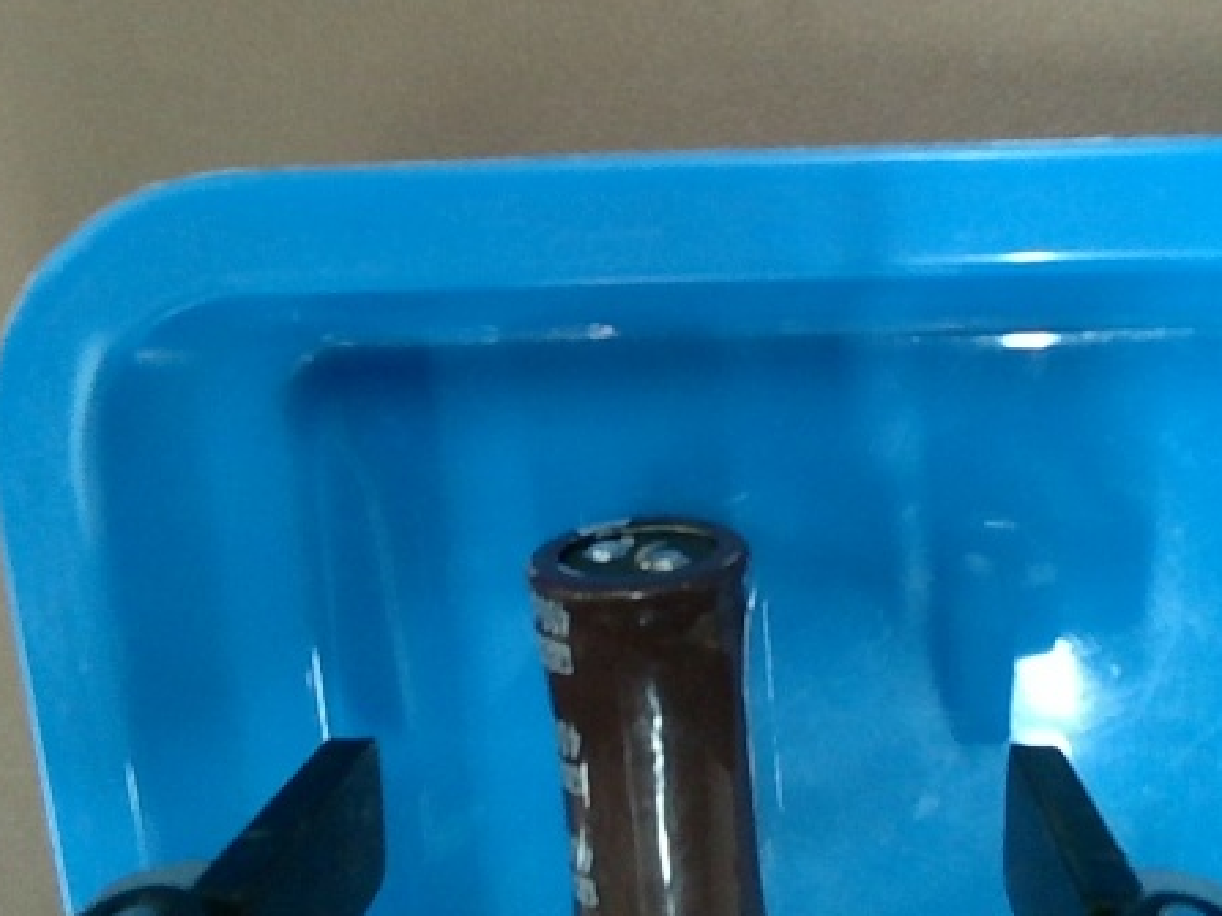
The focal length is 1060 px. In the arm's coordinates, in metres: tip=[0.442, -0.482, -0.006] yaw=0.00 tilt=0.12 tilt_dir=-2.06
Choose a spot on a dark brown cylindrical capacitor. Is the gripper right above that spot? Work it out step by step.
Dark brown cylindrical capacitor: pixel (638, 597)
Spot straight below the gripper: (694, 803)
Gap right in the image ≈ -0.003 m
Gap up in the image ≈ 0.044 m
Image right, in the arm's axes = (cos(yaw), sin(yaw)) = (cos(0.00), sin(0.00)) = (1.000, 0.000)
Image up, in the arm's axes = (-sin(yaw), cos(yaw)) = (0.000, 1.000)
Move = gap right × image right + gap up × image up = -0.003 × (1.000, 0.000) + 0.044 × (0.000, 1.000) = (-0.003, 0.044) m
New position = tip + move = (0.442, -0.482) + (-0.003, 0.044) = (0.439, -0.438) m
Distance to move = √((-0.003)² + 0.044²) = 0.044 m
Lined up (within 0.02 m)? 0.044 ≥ 0.02, so no
